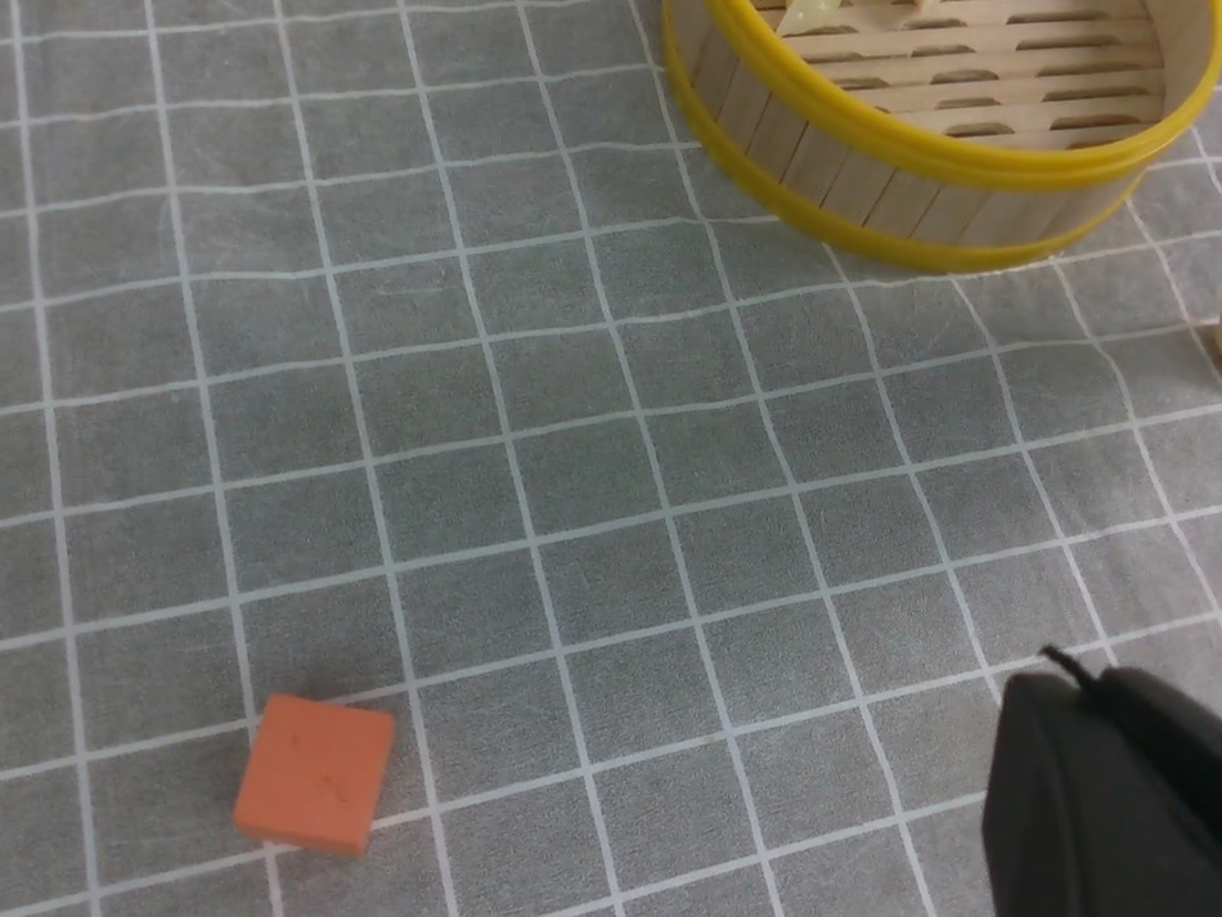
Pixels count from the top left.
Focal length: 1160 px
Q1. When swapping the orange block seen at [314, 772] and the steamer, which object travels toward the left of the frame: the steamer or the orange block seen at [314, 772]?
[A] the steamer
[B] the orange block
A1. A

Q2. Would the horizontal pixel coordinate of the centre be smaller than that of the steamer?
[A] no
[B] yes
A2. B

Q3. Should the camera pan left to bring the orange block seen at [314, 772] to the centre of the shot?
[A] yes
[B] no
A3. A

